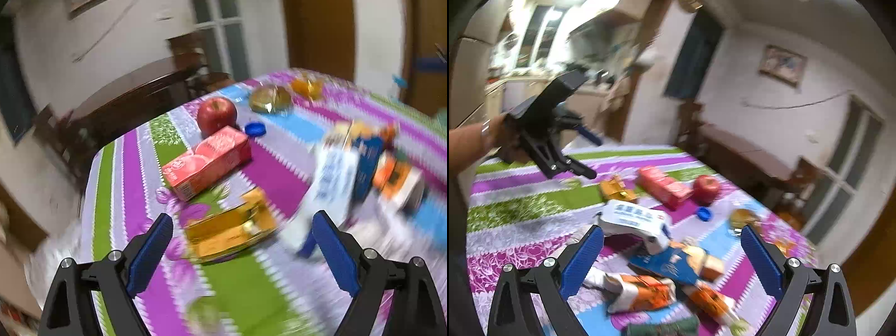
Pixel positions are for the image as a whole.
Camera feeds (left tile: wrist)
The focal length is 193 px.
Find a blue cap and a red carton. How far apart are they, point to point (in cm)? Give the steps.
Blue cap: pixel (254, 128), depth ~ 36.0 cm
Red carton: pixel (207, 163), depth ~ 26.2 cm
Gap in the image plane ~ 9.8 cm
Depth gap = 36.0 - 26.2 = 9.8 cm
Distance = sqrt(gap in the image plane**2 + depth gap**2) = sqrt(9.8**2 + 9.8**2) = 13.9 cm
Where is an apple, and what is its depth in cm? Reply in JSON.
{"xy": [216, 113], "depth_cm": 34.0}
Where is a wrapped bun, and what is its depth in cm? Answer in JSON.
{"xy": [270, 99], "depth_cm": 40.1}
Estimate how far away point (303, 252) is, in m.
0.171
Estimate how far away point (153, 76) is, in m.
1.036
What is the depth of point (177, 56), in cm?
158.8
